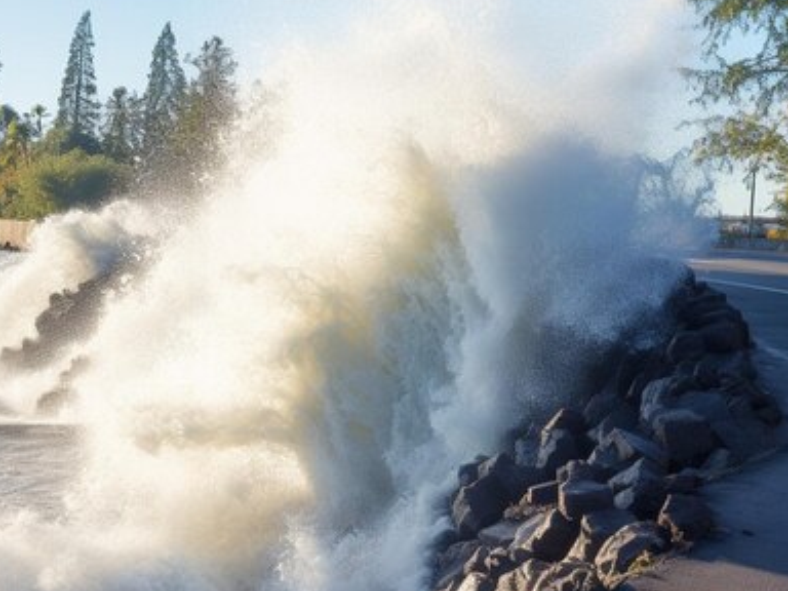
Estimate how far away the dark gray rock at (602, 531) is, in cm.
642.4
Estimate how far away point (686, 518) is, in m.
6.387
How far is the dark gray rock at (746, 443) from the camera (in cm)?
821.1
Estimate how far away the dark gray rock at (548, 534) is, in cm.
669.9
